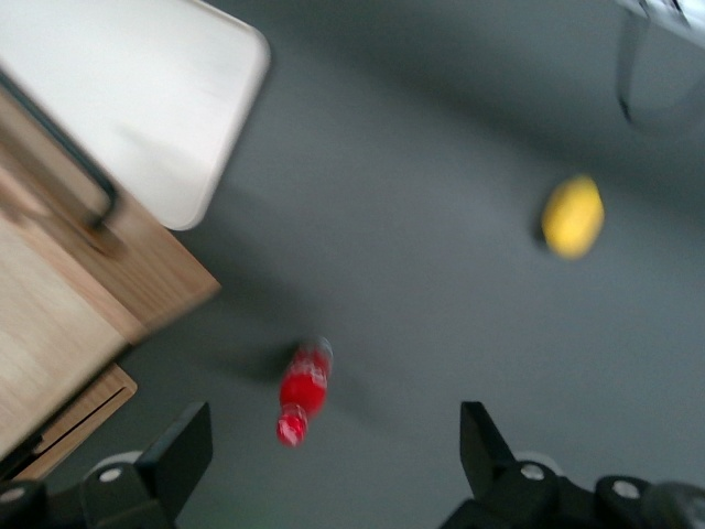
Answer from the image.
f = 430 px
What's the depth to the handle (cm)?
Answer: Approximately 27.6 cm.
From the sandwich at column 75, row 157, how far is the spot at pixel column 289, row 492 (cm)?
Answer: Not in frame.
